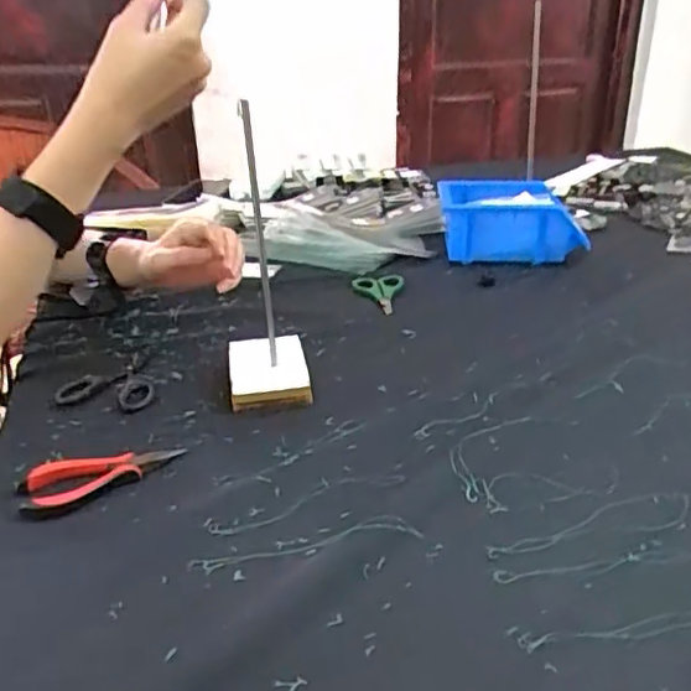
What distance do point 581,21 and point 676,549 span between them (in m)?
2.218

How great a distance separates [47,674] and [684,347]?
616mm

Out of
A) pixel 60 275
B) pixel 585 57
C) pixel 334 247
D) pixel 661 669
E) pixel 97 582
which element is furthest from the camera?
pixel 585 57

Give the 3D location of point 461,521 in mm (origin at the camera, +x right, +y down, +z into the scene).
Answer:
(79, 120, 481)

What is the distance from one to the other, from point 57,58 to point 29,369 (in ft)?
5.523

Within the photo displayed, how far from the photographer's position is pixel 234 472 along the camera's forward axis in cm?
52.9

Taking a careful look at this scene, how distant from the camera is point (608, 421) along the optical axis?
59.2cm

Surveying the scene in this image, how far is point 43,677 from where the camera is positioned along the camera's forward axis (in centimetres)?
38.4

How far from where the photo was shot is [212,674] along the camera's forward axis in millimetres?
382

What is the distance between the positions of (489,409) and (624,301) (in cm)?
30.0

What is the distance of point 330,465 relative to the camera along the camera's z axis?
536mm

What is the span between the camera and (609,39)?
229.5 centimetres

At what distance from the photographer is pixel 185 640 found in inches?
15.77

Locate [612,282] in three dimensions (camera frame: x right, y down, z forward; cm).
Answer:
(32.1, -7.5, 84.8)

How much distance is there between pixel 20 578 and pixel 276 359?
0.281m

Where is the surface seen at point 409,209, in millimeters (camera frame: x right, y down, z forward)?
(94, -199, 1033)

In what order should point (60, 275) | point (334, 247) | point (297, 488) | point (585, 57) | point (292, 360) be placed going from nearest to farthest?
1. point (297, 488)
2. point (292, 360)
3. point (60, 275)
4. point (334, 247)
5. point (585, 57)

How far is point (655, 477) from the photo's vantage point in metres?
0.527

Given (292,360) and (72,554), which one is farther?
(292,360)

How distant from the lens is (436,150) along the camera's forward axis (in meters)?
2.444

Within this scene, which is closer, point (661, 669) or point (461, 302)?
point (661, 669)

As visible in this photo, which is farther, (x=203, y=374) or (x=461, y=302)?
(x=461, y=302)

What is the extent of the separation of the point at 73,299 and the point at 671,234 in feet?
2.560
